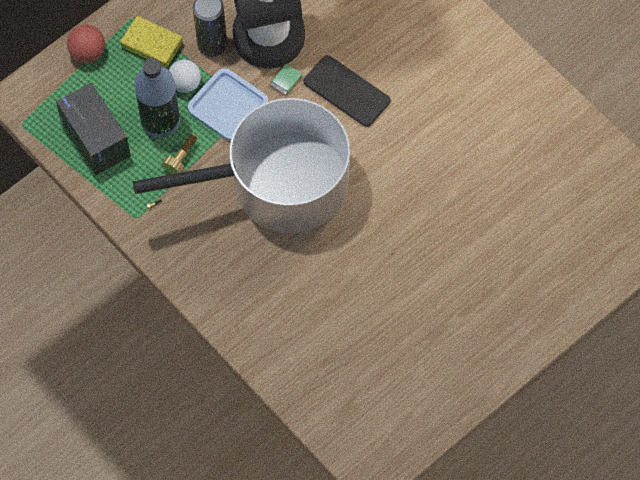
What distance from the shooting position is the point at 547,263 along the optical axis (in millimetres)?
4143

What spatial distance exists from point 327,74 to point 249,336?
19.93 inches

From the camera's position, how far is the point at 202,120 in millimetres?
4255

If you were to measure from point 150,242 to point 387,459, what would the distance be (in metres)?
0.556

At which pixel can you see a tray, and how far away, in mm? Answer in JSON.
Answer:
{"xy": [225, 102], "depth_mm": 4280}

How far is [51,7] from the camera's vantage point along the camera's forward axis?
4.780m

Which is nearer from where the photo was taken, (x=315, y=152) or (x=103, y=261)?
(x=315, y=152)

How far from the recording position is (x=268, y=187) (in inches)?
165.68

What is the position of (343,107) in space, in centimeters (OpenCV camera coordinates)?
(4.1, -22.8, 426.7)

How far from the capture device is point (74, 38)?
427.2cm

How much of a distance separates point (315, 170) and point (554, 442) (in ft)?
3.325

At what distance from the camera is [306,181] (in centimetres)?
421.2

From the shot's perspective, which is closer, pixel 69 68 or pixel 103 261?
pixel 69 68

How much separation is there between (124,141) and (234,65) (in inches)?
10.34

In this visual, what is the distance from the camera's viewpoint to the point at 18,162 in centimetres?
515.2

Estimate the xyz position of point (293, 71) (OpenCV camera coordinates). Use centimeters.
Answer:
(-4.6, -29.3, 429.6)

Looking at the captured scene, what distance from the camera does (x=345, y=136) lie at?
4.126 metres

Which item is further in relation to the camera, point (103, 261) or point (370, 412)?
point (103, 261)

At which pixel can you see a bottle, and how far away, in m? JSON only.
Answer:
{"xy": [157, 99], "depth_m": 4.135}
